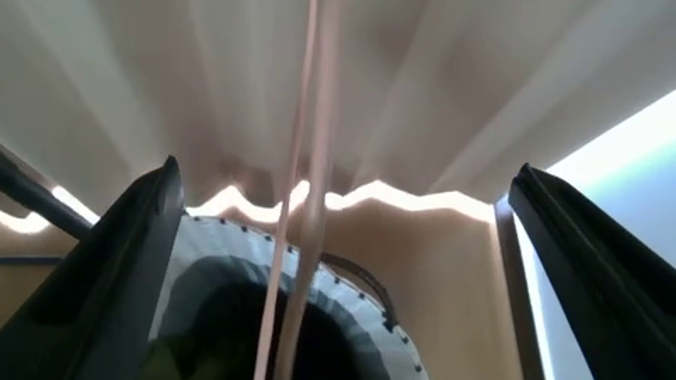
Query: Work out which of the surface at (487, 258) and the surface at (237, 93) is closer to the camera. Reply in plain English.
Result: That's the surface at (237, 93).
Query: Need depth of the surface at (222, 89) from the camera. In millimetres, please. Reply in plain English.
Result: Maybe 623 mm.
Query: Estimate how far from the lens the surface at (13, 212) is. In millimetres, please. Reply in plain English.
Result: 955 mm.
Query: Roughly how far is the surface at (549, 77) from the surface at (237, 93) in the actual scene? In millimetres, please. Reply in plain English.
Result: About 446 mm, straight-line.
